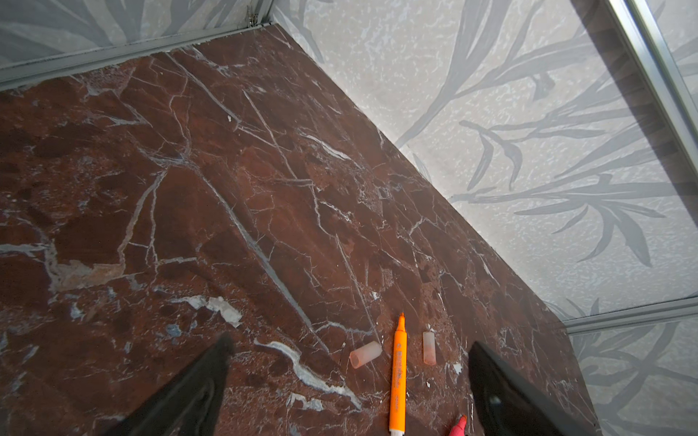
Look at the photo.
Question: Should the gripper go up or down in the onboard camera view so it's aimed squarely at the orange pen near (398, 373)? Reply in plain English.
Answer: Shift down.

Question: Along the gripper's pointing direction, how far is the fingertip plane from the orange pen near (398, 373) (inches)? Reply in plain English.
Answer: I'd say 4.4 in.

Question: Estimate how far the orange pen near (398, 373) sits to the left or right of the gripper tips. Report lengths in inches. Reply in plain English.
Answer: About 2.4 in to the right.

